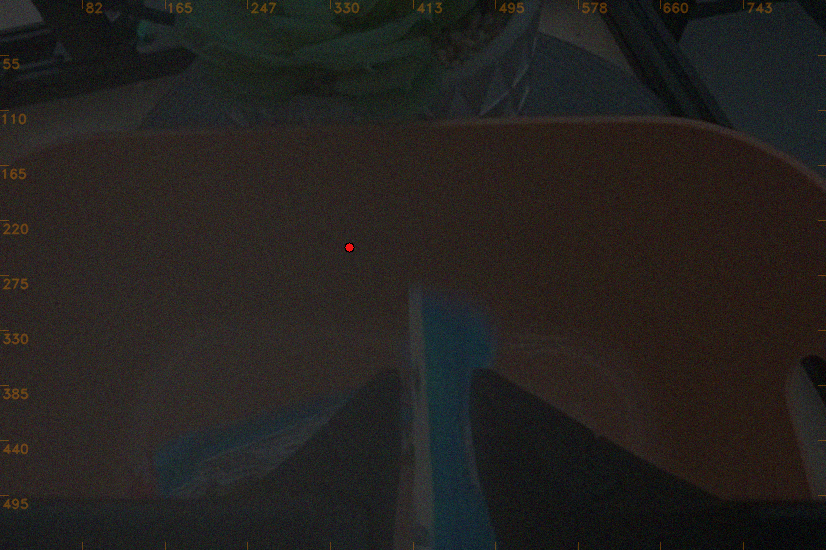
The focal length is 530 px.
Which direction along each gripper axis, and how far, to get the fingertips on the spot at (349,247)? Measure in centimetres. left: 2.5 cm; up: 0.3 cm; forward: 10.3 cm
